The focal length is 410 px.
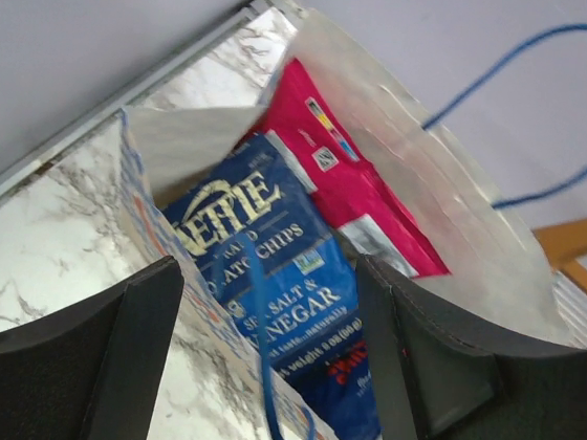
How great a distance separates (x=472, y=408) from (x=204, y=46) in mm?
549

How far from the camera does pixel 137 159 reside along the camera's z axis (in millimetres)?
200

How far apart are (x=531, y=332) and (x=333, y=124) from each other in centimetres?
19.7

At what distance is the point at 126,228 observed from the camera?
1.433 ft

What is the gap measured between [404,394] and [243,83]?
493 millimetres

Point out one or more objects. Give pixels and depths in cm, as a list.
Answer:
- red packet [352, 172]: 30.5 cm

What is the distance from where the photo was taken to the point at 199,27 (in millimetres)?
521

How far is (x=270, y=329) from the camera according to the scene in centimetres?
34.9

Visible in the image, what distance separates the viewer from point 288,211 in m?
0.33

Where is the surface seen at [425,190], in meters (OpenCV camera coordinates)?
(0.097, -0.022, 0.305)

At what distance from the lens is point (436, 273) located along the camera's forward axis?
320 mm

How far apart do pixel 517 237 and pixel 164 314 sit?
24.4 cm

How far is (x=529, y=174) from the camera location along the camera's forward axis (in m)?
0.54

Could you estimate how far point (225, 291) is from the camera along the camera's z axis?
349 mm

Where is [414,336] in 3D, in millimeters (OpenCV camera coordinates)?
(26, 25, 87)

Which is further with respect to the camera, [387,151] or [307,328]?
[307,328]

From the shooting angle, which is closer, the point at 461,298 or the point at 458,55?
the point at 461,298

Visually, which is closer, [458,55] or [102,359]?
[102,359]
